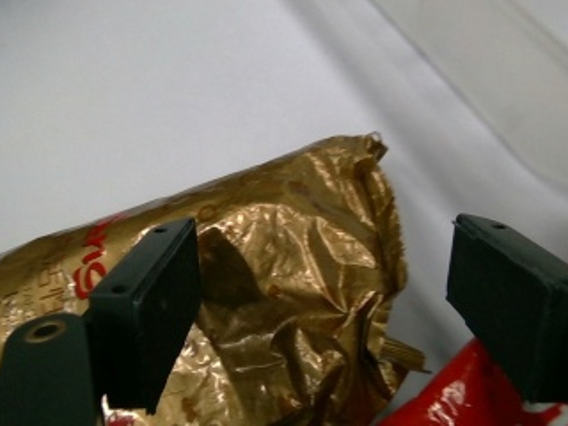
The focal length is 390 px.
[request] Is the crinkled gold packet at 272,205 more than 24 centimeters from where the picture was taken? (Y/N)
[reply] N
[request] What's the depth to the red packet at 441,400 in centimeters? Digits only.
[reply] 8.2
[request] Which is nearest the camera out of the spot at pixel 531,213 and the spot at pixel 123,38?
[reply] spot at pixel 531,213
